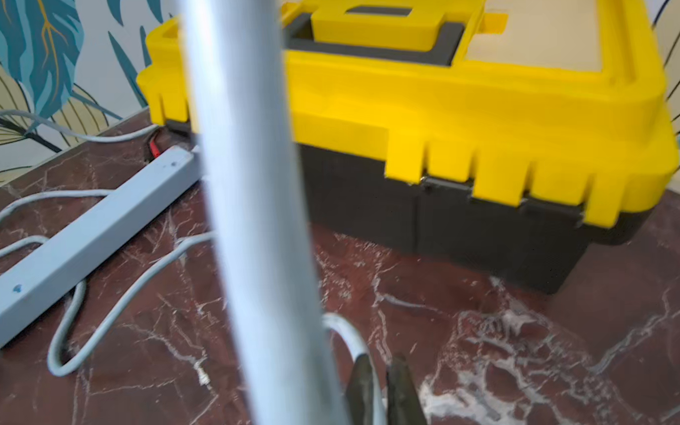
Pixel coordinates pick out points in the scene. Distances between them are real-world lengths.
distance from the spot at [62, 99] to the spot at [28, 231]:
23 centimetres
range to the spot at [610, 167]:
14 centimetres
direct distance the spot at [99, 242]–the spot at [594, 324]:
45 centimetres
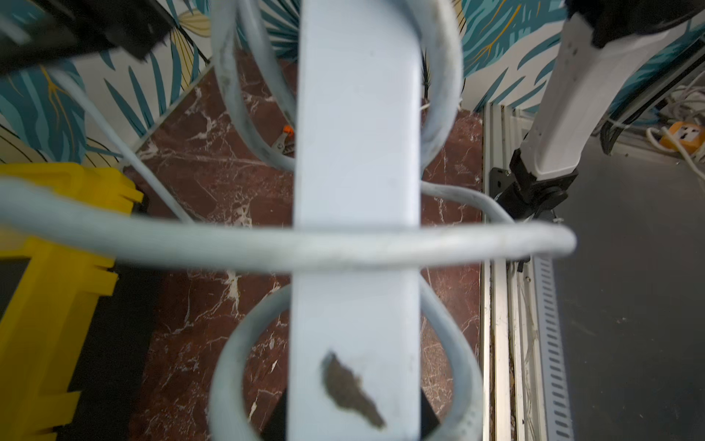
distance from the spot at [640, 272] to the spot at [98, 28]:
79 centimetres
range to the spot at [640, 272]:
47 centimetres
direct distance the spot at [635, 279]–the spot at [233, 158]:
81 centimetres
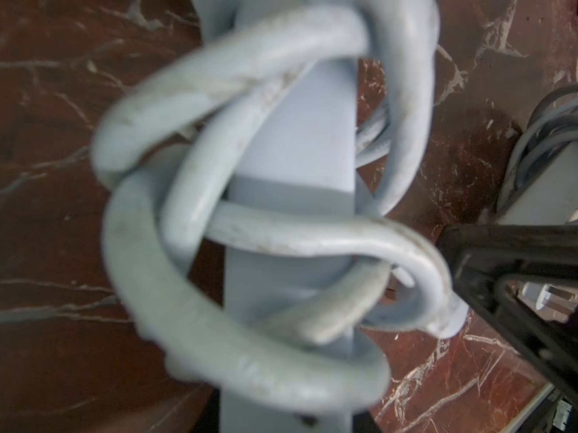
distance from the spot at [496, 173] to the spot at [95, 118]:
28 centimetres
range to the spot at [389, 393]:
17 centimetres
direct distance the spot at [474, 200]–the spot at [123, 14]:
25 centimetres
